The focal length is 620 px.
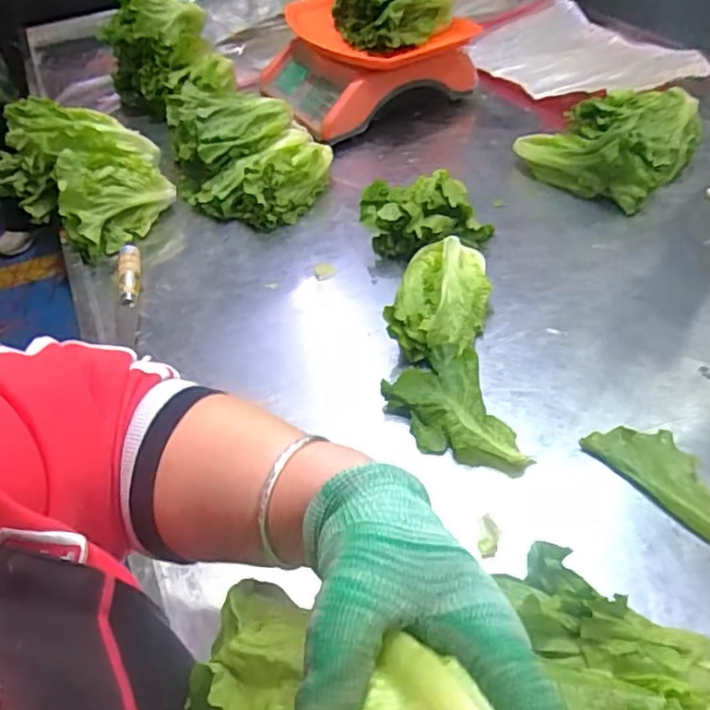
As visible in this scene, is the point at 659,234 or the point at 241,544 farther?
the point at 659,234

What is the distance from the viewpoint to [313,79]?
1012 mm

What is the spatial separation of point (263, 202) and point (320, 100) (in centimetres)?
24.3

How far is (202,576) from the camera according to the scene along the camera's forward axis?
0.496 m

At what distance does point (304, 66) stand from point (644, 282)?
63.0 cm

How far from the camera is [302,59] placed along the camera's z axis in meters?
0.991

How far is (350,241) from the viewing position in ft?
2.613

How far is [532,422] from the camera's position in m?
0.590

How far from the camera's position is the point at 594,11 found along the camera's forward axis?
127.7 centimetres

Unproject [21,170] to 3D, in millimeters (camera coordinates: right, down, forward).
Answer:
(-447, -248, 832)

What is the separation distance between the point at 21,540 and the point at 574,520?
44.3cm

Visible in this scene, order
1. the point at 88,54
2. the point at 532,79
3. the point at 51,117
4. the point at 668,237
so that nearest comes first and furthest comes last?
the point at 668,237, the point at 51,117, the point at 532,79, the point at 88,54

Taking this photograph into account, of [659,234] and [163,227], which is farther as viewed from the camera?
[163,227]

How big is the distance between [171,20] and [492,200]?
59.3 centimetres

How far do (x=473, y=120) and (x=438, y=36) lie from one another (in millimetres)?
143

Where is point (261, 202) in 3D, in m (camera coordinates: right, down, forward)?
(-0.122, -0.198, 0.806)

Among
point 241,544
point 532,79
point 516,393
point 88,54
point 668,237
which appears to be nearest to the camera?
point 241,544

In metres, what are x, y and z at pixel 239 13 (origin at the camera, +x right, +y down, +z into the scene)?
(-0.248, -0.731, 1.328)

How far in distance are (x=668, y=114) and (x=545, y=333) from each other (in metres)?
0.442

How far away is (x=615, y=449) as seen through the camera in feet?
1.793

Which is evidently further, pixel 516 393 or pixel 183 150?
pixel 183 150

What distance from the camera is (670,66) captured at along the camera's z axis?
1059 mm

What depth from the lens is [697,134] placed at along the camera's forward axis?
89.5 centimetres
